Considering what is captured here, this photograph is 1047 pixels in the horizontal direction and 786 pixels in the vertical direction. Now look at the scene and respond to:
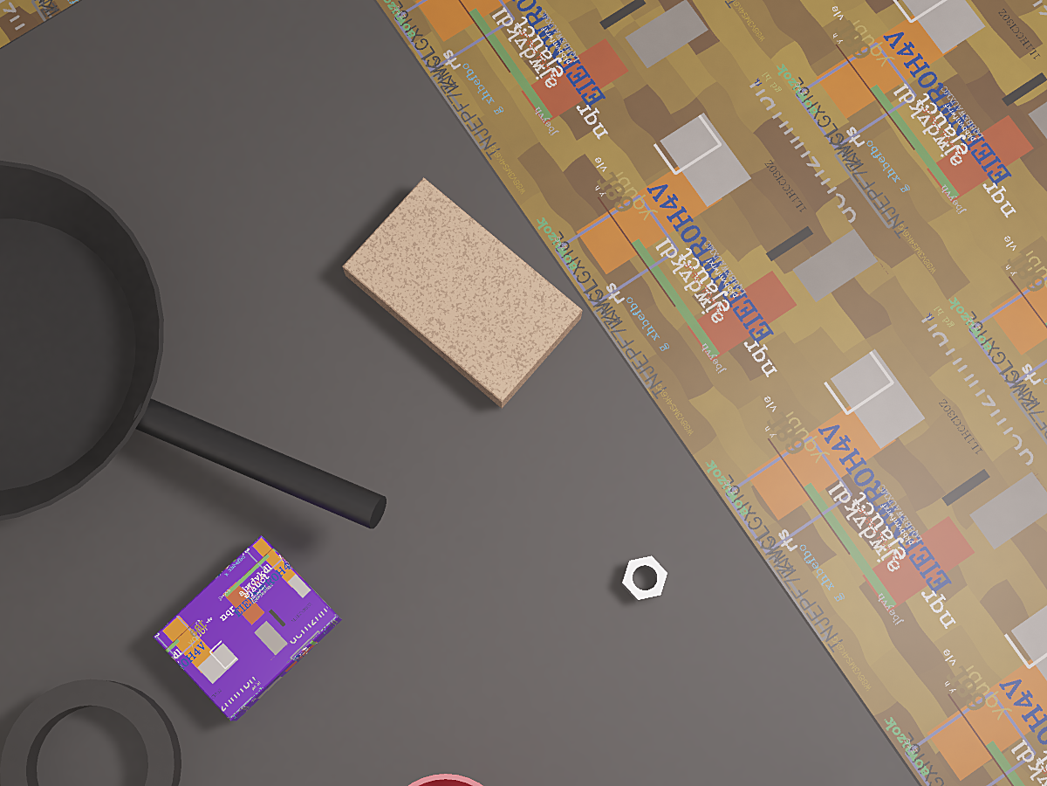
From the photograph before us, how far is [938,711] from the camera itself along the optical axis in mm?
1697

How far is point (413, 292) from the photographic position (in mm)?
1104

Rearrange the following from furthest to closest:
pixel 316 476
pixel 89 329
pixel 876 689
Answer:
pixel 876 689, pixel 89 329, pixel 316 476

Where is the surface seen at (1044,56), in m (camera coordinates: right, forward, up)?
(0.572, 1.836, 0.369)

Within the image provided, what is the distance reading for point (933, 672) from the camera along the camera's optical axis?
5.592 ft

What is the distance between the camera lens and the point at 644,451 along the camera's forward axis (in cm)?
111.0

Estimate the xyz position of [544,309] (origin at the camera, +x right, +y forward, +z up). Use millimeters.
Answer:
(14, 1103, 55)

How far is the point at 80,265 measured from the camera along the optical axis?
1.127 metres

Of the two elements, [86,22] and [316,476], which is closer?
[316,476]

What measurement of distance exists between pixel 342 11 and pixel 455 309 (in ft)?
0.774

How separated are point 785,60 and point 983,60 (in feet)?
0.714

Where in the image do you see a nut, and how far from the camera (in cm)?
[653,568], 108.1 cm

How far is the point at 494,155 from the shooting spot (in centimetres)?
180.7

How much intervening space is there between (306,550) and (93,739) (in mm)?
180

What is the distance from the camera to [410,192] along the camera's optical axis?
111.8 centimetres

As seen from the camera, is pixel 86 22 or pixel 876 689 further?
pixel 876 689

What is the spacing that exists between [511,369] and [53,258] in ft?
1.049

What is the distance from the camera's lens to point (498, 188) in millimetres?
1145
